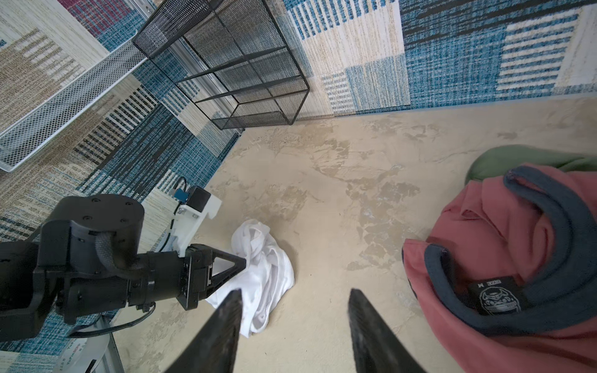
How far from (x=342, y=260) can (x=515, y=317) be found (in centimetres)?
20.3

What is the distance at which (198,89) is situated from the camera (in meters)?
0.755

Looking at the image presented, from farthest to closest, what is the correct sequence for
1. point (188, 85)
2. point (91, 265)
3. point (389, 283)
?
point (188, 85) > point (389, 283) > point (91, 265)

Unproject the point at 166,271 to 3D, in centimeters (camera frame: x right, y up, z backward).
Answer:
(-16.0, -10.3, -26.2)

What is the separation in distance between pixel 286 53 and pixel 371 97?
0.232m

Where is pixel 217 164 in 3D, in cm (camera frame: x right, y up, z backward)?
(-31.2, 7.2, -84.5)

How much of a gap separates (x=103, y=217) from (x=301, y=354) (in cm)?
29.5

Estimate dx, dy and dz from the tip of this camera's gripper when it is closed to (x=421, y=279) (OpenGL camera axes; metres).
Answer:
(0.140, -0.048, -0.136)

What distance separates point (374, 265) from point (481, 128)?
28.3 cm

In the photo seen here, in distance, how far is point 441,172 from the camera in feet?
1.137

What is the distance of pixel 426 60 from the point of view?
39.8cm

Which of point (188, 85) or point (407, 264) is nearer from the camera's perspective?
point (407, 264)

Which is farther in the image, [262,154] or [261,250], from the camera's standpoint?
[262,154]

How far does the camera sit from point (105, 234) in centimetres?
19.0

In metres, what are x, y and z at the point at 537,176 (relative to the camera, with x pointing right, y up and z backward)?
(0.222, 0.007, -0.192)

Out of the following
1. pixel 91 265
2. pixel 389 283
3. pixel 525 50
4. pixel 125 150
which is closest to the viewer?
pixel 91 265

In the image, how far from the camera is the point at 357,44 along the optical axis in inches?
17.14

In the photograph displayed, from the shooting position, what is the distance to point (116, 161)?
604mm

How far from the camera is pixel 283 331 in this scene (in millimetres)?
331

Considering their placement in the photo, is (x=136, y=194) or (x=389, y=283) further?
(x=136, y=194)

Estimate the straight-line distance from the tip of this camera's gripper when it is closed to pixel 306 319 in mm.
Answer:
272

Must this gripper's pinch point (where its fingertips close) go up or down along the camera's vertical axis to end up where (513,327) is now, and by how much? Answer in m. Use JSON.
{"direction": "down", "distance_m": 0.061}

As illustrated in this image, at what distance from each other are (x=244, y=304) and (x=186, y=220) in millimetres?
169

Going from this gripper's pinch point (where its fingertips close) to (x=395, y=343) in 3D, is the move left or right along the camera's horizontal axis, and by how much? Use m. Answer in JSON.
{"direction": "right", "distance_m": 0.032}

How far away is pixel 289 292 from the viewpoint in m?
0.362

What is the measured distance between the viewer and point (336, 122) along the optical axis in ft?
1.841

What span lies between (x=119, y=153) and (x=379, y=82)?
28.57 inches
